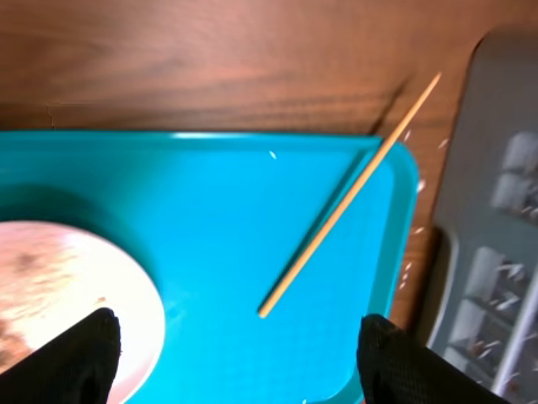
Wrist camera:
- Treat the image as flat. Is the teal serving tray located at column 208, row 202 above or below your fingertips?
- above
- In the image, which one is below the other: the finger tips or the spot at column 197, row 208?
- the finger tips
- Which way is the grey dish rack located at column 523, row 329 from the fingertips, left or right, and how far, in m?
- 0.217m right
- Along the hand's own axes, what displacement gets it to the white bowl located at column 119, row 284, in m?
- 0.089m left, 0.112m down, 0.152m forward
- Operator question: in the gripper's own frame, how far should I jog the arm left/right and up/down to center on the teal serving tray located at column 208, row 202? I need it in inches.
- 0.9in left, 2.4in down
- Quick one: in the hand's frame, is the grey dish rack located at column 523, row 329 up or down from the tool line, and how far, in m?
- 0.149m down
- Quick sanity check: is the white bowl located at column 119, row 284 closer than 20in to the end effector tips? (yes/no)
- yes
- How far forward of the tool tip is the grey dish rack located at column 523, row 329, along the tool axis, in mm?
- 144mm
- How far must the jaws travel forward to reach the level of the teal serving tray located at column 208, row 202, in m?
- 0.188m
